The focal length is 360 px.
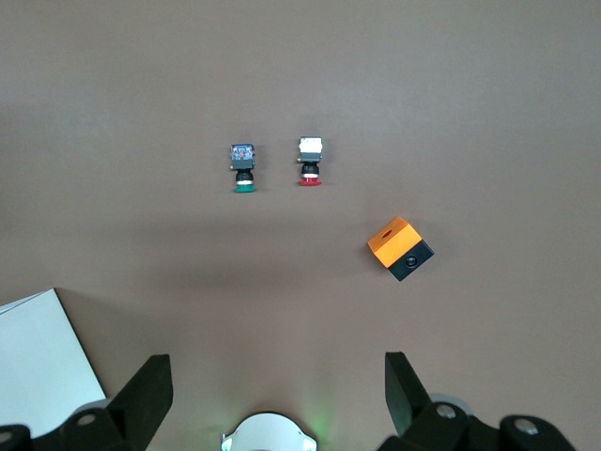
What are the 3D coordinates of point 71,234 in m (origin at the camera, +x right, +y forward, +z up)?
(-0.421, 0.656, -0.014)

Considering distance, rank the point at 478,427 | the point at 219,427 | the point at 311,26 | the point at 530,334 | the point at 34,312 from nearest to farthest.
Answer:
the point at 478,427 < the point at 311,26 < the point at 34,312 < the point at 530,334 < the point at 219,427

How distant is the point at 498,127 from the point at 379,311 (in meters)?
0.38

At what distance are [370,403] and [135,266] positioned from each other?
0.52 m

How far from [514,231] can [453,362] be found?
26.9 cm

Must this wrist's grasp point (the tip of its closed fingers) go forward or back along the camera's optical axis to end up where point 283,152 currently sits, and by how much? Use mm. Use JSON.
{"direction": "forward", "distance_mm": 454}

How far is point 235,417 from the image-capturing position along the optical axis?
0.73 metres

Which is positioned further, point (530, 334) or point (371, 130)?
point (530, 334)

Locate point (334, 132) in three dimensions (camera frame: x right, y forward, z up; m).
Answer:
(0.054, 0.608, 0.159)

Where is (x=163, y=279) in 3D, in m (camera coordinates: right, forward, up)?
(-0.257, 0.670, -0.097)

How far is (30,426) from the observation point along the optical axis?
551mm

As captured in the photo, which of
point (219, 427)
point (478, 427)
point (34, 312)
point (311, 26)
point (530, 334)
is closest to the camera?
point (478, 427)

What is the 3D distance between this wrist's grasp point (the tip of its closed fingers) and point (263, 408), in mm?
637

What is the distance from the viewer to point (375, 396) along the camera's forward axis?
0.71 meters

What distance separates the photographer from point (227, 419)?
72.9 cm

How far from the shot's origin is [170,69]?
23.41 inches

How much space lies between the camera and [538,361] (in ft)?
2.24

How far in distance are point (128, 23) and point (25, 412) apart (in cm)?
62.7

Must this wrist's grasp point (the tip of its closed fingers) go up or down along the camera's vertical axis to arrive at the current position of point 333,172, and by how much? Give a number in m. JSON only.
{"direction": "up", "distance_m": 0.153}

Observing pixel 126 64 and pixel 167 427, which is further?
pixel 167 427

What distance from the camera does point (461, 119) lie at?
23.51 inches

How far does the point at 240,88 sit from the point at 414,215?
1.194 feet

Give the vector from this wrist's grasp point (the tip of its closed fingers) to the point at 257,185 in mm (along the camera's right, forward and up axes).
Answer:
(-67, 467, 131)

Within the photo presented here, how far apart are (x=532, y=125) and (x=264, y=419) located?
71.6cm

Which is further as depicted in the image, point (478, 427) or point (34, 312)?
point (34, 312)

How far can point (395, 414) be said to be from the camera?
13.1cm

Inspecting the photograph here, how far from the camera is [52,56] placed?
1.954ft
